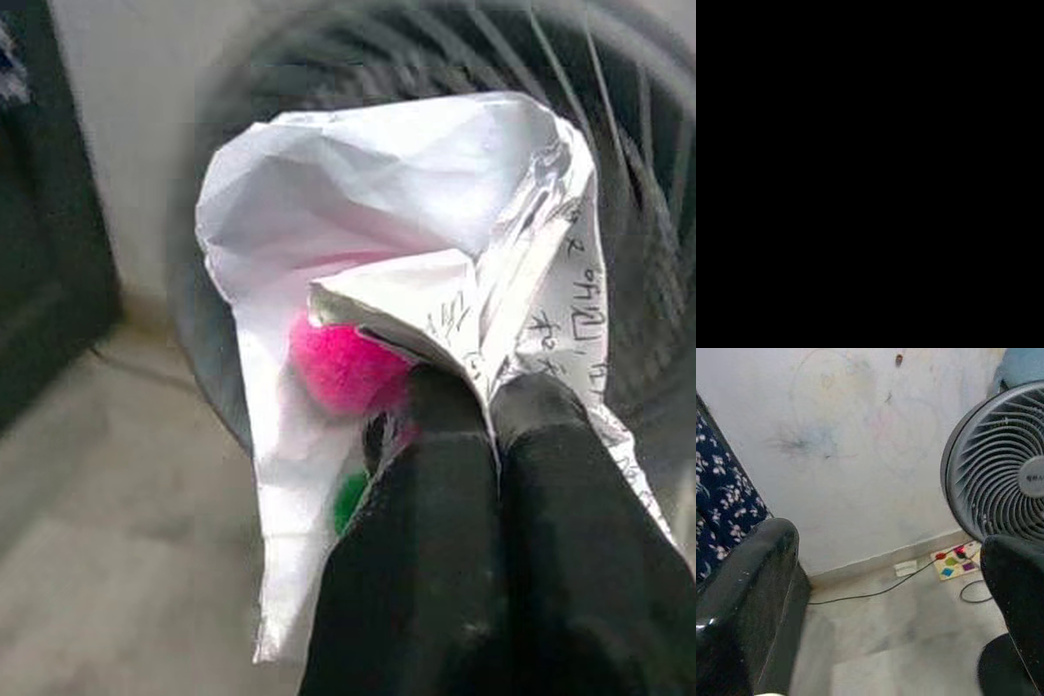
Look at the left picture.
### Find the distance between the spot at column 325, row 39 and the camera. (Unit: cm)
26.7 centimeters

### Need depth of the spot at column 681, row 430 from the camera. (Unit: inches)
11.2 inches

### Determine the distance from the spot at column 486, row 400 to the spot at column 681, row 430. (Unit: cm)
24.1 centimeters

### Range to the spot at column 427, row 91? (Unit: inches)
10.5 inches

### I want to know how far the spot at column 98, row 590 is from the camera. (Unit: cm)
93.9 centimeters

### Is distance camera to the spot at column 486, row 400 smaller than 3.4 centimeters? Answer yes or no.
no

